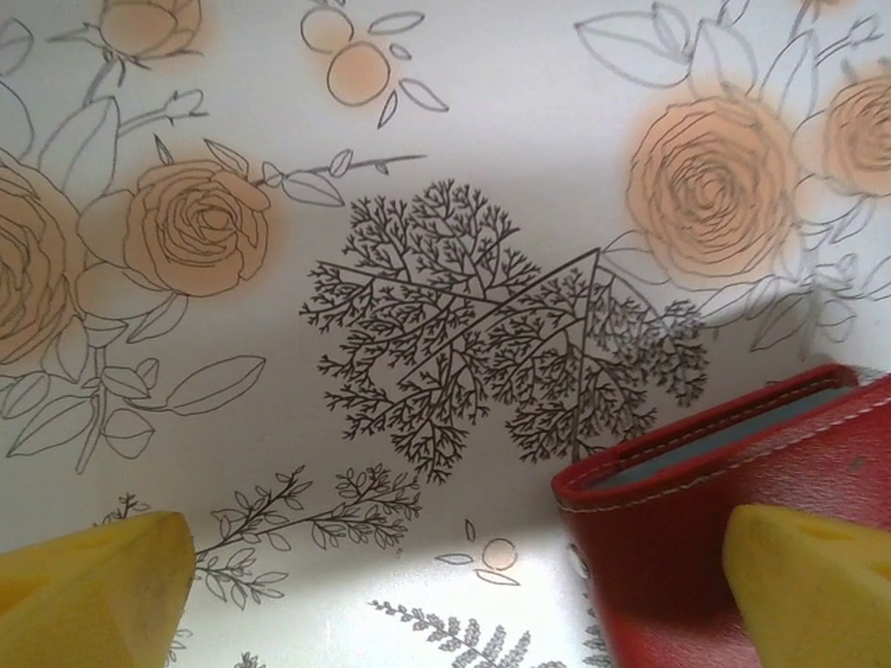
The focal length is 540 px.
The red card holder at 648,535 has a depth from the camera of 96 mm.
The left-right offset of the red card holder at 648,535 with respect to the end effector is 33 mm to the right.
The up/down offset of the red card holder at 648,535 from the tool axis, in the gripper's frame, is 2 mm down.
